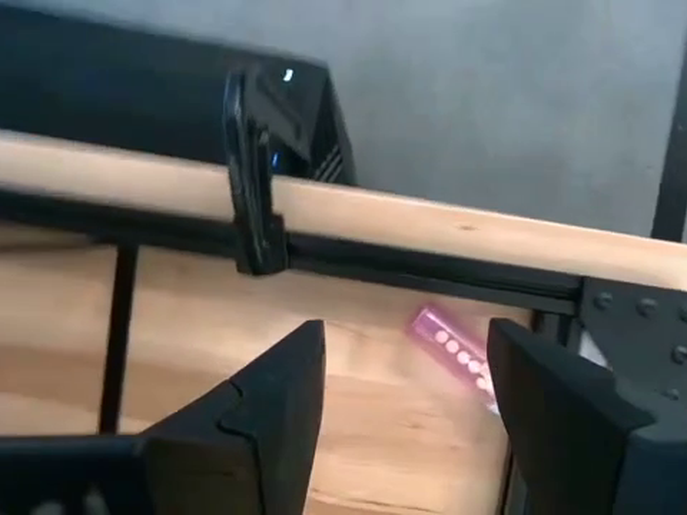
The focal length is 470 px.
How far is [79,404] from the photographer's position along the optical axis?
262 mm

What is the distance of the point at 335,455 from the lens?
0.822ft

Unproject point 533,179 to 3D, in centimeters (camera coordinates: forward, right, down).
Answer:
(102.9, 43.1, -17.7)

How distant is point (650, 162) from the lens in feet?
3.301

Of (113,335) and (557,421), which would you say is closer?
(557,421)

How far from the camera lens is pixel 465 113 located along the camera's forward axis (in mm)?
1037

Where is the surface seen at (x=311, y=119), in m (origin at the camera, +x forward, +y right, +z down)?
(0.591, -0.040, -0.175)

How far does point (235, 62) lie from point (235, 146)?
17.13 inches

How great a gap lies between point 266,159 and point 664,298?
198 millimetres

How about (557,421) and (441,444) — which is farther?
(441,444)

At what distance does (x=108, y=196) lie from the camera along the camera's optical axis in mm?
254

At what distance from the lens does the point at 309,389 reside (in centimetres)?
8.7

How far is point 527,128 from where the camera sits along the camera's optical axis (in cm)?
102.7

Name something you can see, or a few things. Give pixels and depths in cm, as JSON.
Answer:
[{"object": "pink bottle", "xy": [454, 352], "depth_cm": 24.2}]

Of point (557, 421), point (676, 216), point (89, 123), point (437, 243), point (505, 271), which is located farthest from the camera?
point (676, 216)

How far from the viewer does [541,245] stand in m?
0.235

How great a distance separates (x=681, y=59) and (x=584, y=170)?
0.332 metres

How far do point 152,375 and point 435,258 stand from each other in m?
0.166
